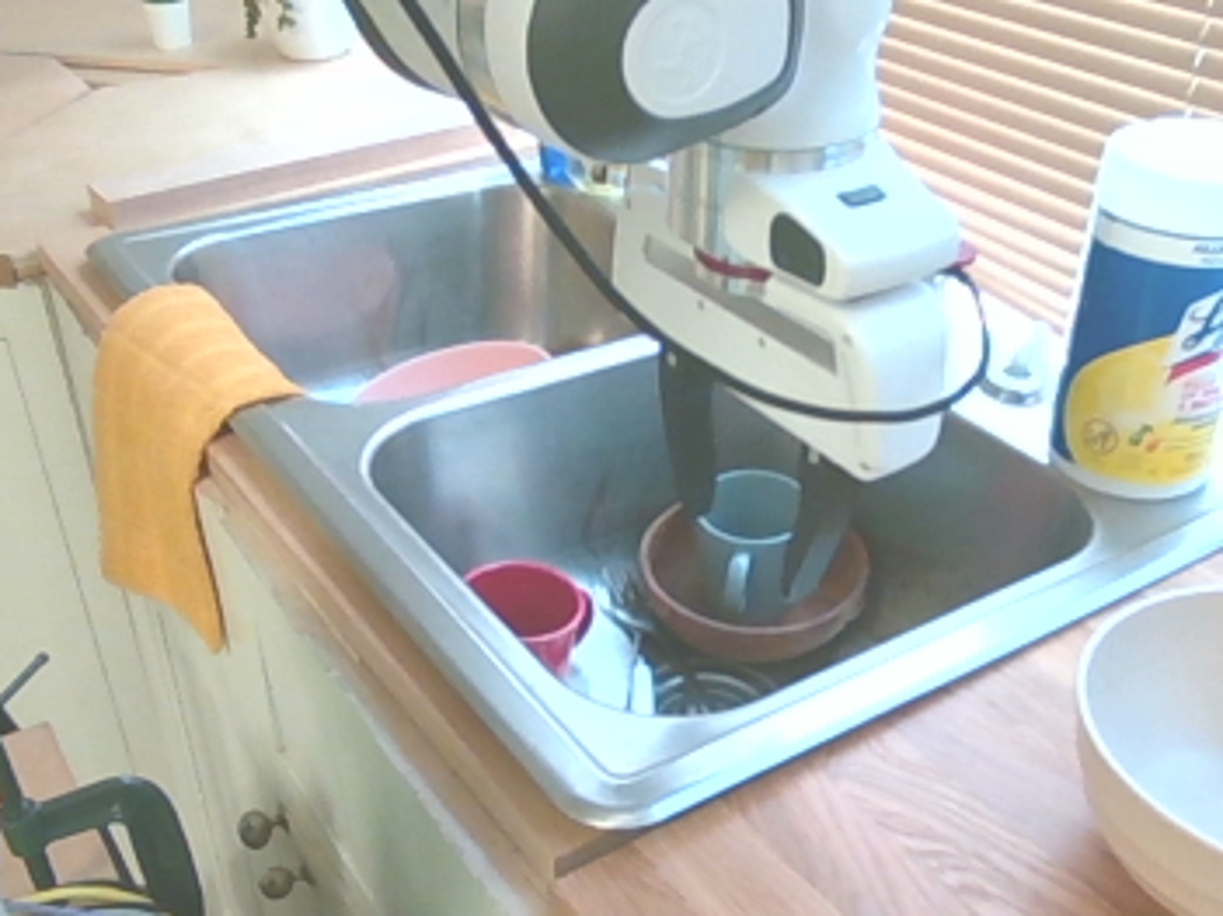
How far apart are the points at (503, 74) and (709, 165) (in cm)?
10.5
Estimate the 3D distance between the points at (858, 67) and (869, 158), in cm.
3.7
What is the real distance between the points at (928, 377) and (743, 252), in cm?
9.0
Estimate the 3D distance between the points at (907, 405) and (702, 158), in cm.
12.9
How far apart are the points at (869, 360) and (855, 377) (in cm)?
1.4
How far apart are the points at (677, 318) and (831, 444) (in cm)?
11.4
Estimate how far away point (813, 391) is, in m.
0.58
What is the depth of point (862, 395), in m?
0.54
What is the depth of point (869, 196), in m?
0.54
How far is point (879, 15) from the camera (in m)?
0.51
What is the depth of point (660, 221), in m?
0.63
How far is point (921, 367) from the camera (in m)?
0.54
